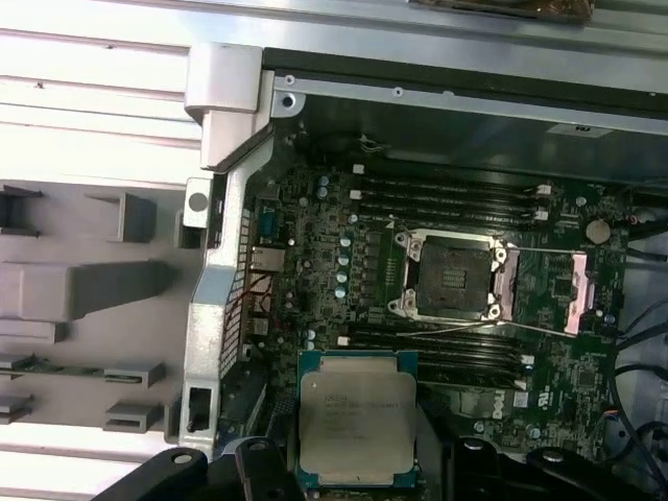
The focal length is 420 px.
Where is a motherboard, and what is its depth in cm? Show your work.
Position in the image: (487, 273)
Edge pixels: (252, 284), (616, 324)
Apparent size = √((616 − 252)² + (324 − 284)²) = 366 px
Actual size ≈ 30.2 cm
Distance = focal length × actual size / apparent size = 420 × 30.2 / 366 = 34.7 cm
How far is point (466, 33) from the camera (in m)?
0.36
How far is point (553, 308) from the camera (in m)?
0.34
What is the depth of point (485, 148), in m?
0.28
